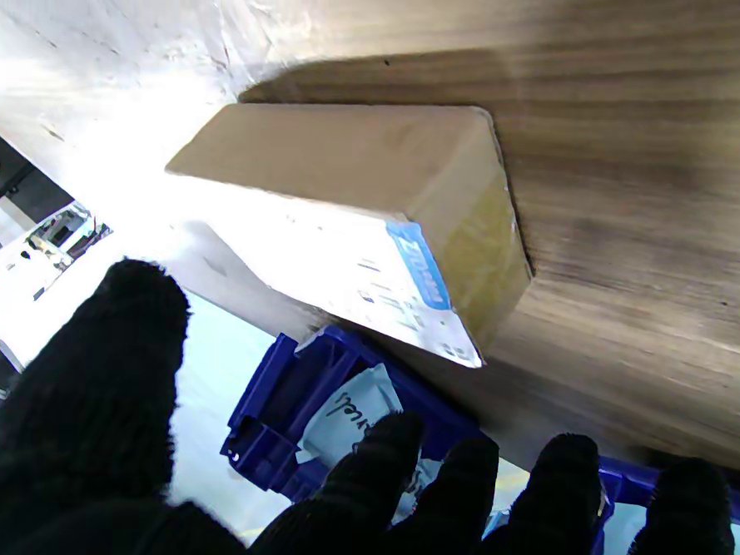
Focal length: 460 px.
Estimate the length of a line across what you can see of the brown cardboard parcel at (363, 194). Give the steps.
Physical size ≈ 14.2 cm
Endpoints: (200, 131), (525, 258)
Size in the image = √((525 − 200)² + (258 − 131)²) = 349 px
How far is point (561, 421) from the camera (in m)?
0.297
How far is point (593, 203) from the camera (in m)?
0.132
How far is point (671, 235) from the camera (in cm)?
12.6
